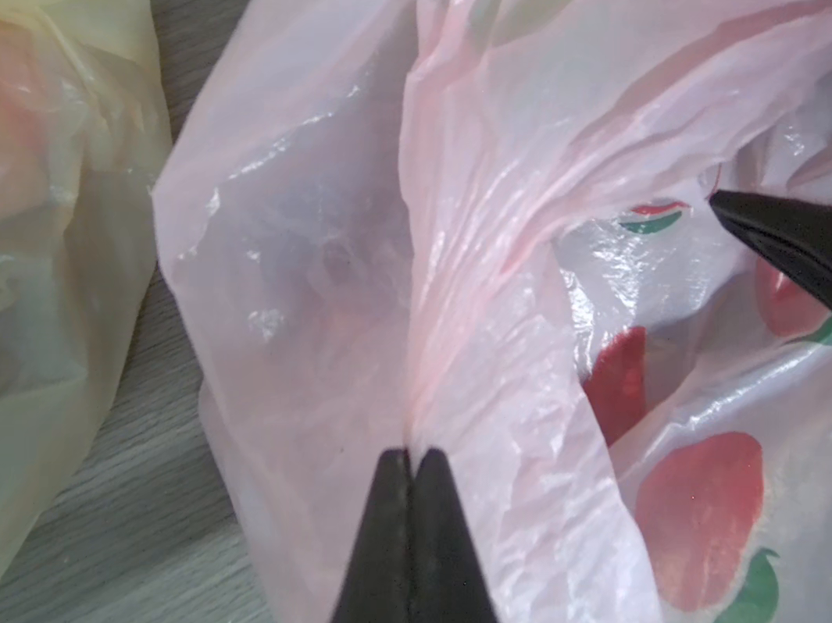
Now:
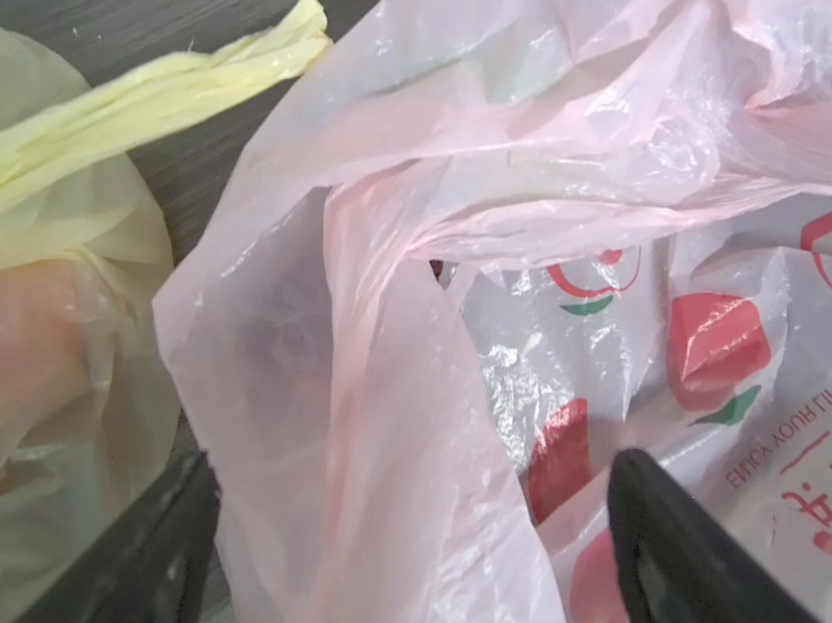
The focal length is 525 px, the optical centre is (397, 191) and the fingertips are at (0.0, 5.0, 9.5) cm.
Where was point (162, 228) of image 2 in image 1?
[148, 25]
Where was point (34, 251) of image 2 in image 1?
out of view
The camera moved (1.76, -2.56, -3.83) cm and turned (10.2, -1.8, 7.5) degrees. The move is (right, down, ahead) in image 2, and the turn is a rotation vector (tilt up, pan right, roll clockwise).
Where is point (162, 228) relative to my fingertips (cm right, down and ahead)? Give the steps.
Same point in image 1: (148, 25)
Lens distortion: small, but non-square pixels can throw off triangulation
Depth ≈ 23.2 cm
Right of the camera = (x - centre x) · depth / focal length = (162 - 397) · 23.2 / 525 = -10.4 cm
Down from the camera = (y - centre y) · depth / focal length = (228 - 191) · 23.2 / 525 = 1.6 cm
Offset = (right, down, depth) - fingertips = (-10.4, 1.6, 23.2) - (0.0, 5.0, 9.5) = (-10.4, -3.4, 13.7) cm
Would the fingertips close on that exact spot? no
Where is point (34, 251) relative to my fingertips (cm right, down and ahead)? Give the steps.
Same point in image 1: out of view, so can't triangulate
Depth ≈ 17.5 cm
Right of the camera = (x - centre x) · depth / focal length = (34 - 397) · 17.5 / 525 = -12.1 cm
Down from the camera = (y - centre y) · depth / focal length = (251 - 191) · 17.5 / 525 = 2.0 cm
Offset = (right, down, depth) - fingertips = (-12.1, 2.0, 17.5) - (0.0, 5.0, 9.5) = (-12.1, -3.0, 8.0) cm
Would the fingertips close on that exact spot? no
